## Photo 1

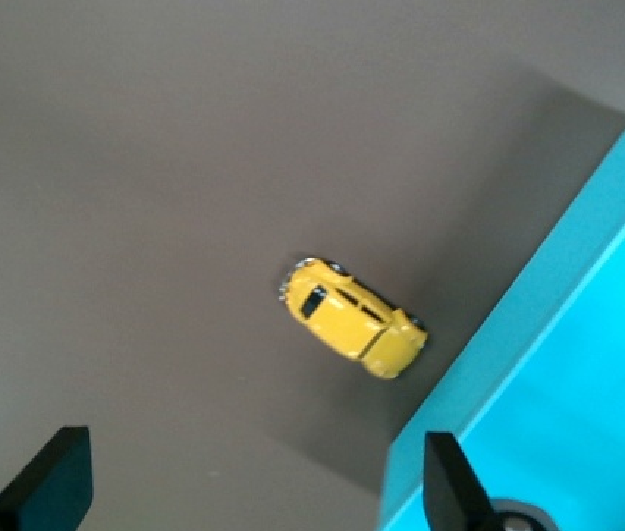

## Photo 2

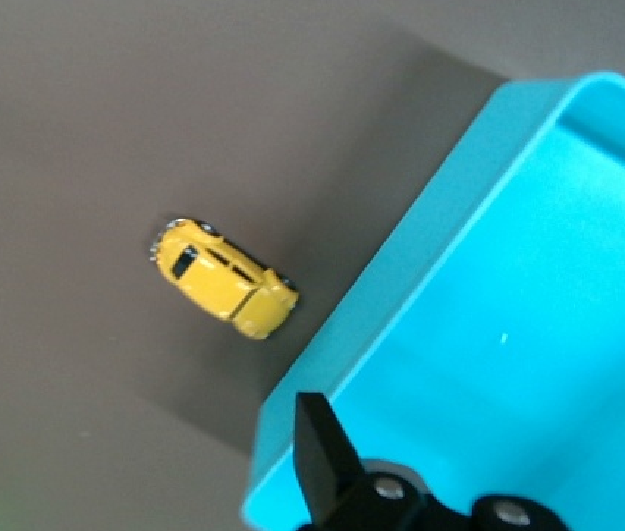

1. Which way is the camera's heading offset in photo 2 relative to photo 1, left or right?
Right.
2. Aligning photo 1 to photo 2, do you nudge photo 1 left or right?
Left.
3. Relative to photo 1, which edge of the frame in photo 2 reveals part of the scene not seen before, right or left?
Right.
